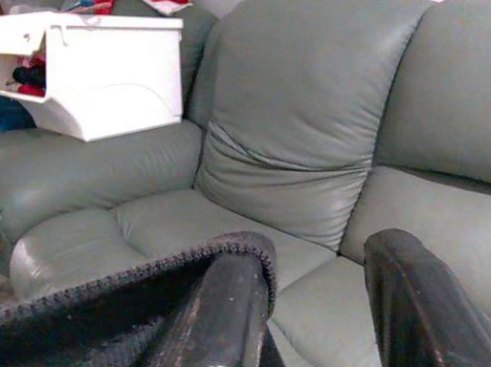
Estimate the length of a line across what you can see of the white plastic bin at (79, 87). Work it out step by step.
Physical size ≈ 27.0 cm
Opposite edges: (79, 138), (81, 15)
Size in the image = √((81 - 79)² + (138 - 15)²) = 123 px
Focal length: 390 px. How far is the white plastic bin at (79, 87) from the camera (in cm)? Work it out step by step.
Distance = focal length · physical size / size in the image = 390 · 27.0 / 123 = 85.6 cm
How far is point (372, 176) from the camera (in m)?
0.880
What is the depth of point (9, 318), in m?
0.075
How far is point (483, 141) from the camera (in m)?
0.724
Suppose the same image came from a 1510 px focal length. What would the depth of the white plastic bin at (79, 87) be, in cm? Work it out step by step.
Distance = focal length · physical size / size in the image = 1510 · 27.0 / 123 = 331.5 cm
